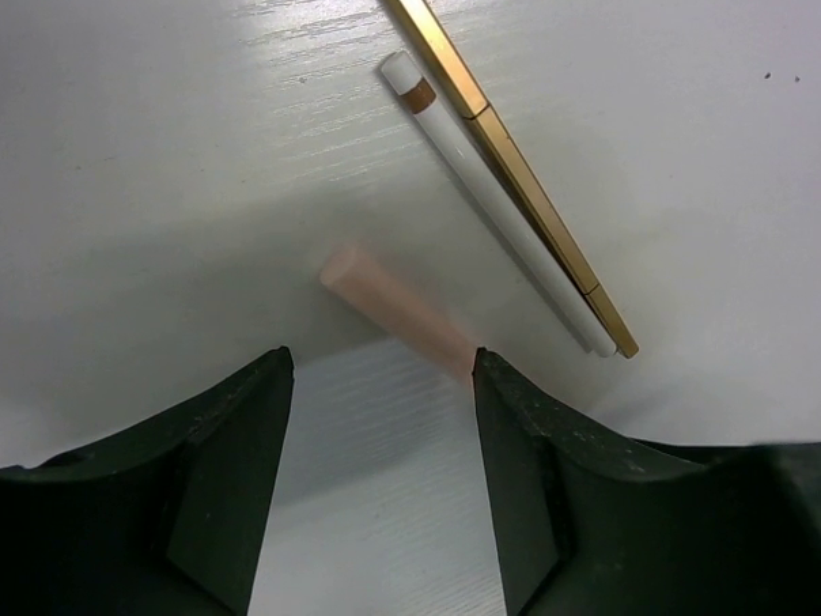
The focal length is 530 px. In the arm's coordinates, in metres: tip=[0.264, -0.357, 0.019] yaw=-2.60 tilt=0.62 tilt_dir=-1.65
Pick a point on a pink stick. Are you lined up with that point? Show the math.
Pink stick: pixel (393, 303)
Where the gripper would land if lowered straight down: (369, 342)
Error right in the image ≈ 0.007 m
Error up in the image ≈ 0.011 m
Image right, in the arm's axes = (cos(yaw), sin(yaw)) = (cos(-2.60), sin(-2.60)) = (-0.857, -0.516)
Image up, in the arm's axes = (-sin(yaw), cos(yaw)) = (0.516, -0.857)
Move = error right * image right + error up * image up = 0.007 * (-0.857, -0.516) + 0.011 * (0.516, -0.857) = (0.000, -0.013) m
Goal = tip + move = (0.264, -0.357) + (0.000, -0.013) = (0.264, -0.370) m
Distance to move = sqrt(0.000^2 + (-0.013)^2) = 0.013 m
Lined up (within 0.02 m)? 0.013 < 0.02, so yes
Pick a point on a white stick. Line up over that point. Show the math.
White stick: pixel (495, 208)
Where the gripper would land if lowered straight down: (369, 342)
Error right in the image ≈ 0.037 m
Error up in the image ≈ 0.038 m
Image right, in the arm's axes = (cos(yaw), sin(yaw)) = (cos(-2.60), sin(-2.60)) = (-0.857, -0.516)
Image up, in the arm's axes = (-sin(yaw), cos(yaw)) = (0.516, -0.857)
Move = error right * image right + error up * image up = 0.037 * (-0.857, -0.516) + 0.038 * (0.516, -0.857) = (-0.012, -0.052) m
Goal = tip + move = (0.264, -0.357) + (-0.012, -0.052) = (0.252, -0.409) m
Distance to move = sqrt((-0.012)^2 + (-0.052)^2) = 0.053 m
Lined up before moving (within 0.02 m)? 0.053 >= 0.02, so no
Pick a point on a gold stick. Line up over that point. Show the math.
Gold stick: pixel (509, 167)
Where the gripper would land if lowered straight down: (369, 342)
Error right in the image ≈ 0.039 m
Error up in the image ≈ 0.049 m
Image right, in the arm's axes = (cos(yaw), sin(yaw)) = (cos(-2.60), sin(-2.60)) = (-0.857, -0.516)
Image up, in the arm's axes = (-sin(yaw), cos(yaw)) = (0.516, -0.857)
Move = error right * image right + error up * image up = 0.039 * (-0.857, -0.516) + 0.049 * (0.516, -0.857) = (-0.008, -0.062) m
Goal = tip + move = (0.264, -0.357) + (-0.008, -0.062) = (0.256, -0.419) m
Distance to move = sqrt((-0.008)^2 + (-0.062)^2) = 0.063 m
Lined up before moving (within 0.02 m)? 0.063 >= 0.02, so no
